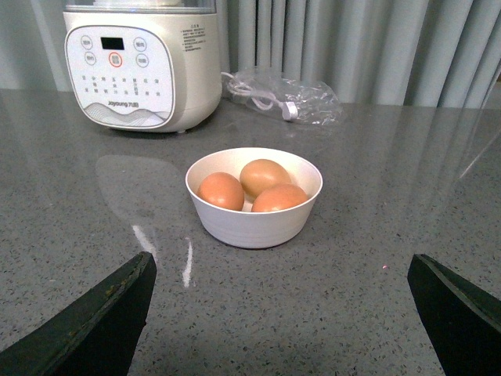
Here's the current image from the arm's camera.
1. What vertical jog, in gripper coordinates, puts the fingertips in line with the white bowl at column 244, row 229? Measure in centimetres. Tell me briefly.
Go 7.4cm down.
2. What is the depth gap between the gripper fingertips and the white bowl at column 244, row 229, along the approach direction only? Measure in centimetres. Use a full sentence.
Along the gripper's pointing direction, the white bowl at column 244, row 229 lies ahead of the fingertips by 11.6cm.
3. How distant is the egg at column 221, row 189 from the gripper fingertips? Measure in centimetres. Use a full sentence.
The egg at column 221, row 189 is located 17.1cm from the end effector's fingertips.
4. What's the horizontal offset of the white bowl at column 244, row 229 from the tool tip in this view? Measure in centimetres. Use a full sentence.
The side-to-side move that centers the gripper on the white bowl at column 244, row 229 is 1.3cm to the left.
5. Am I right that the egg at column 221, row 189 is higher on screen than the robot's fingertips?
Yes.
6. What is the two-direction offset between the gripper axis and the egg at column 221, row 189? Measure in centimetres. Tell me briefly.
It's 3.3cm to the left and 6.2cm down.
